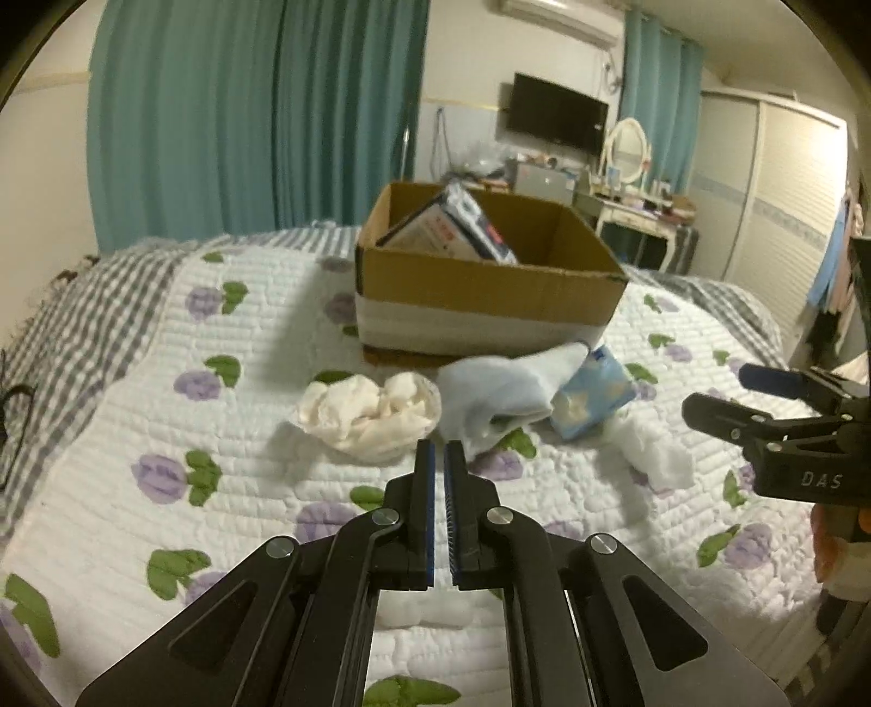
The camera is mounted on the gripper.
Prompt: Can the hand, opened 83 millimeters, get around the crumpled cream cloth at (x=370, y=408)? (Y/N)
Response: Y.

Prompt: Camera distance of the white rolled sock at (x=654, y=452)? (in millimetres)
Response: 195

Prompt: What's the straight distance from the cardboard box at (x=490, y=294) over to the crumpled cream cloth at (x=370, y=408)? (in millimetres)
Response: 115

Prompt: How far from the camera would you say the cardboard box at (x=490, y=294) is? (in millimetres)
Response: 234

Prompt: I'd like the real length of the crumpled cream cloth at (x=370, y=408), please. (in millimetres)
Response: 98

Prompt: Give the depth of the pale blue tissue pack at (x=594, y=397) relative to the camera. (in millimetres)
Response: 239

